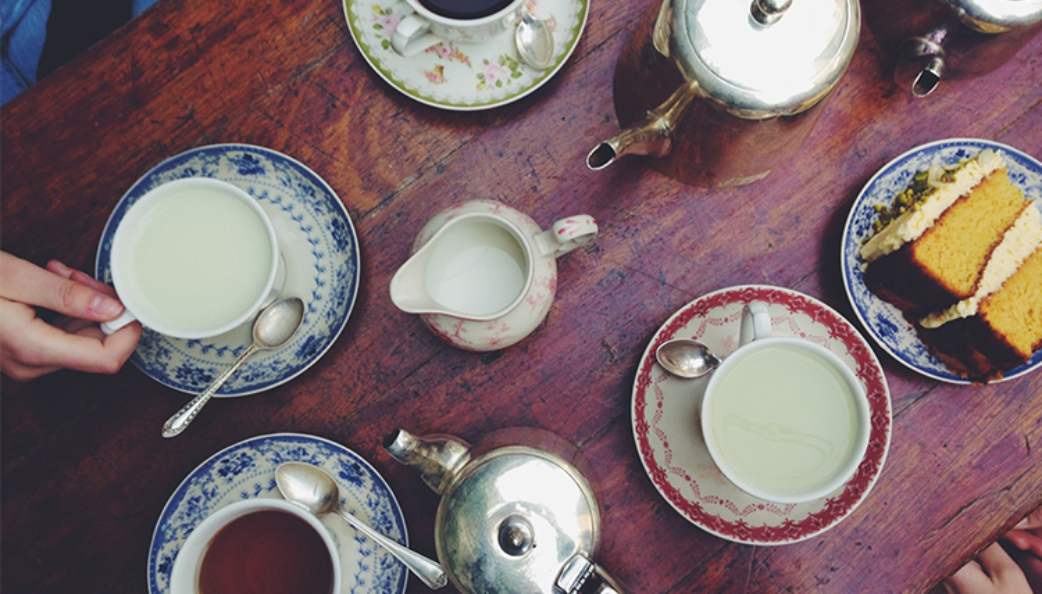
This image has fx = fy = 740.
**the camera and the floral saucer at column 684, row 432 more than 64 centimetres apart? Answer yes or no.**
No.

**Guess how far the silver spoon at column 328, row 501 is from the lens.**
~40.8 centimetres.

**I want to know how far the ceramic creamer jug at column 485, row 272 is from the camera.**
~40.0 centimetres.

**distance camera the blue and white saucer at column 303, row 258**
~42.5 centimetres.

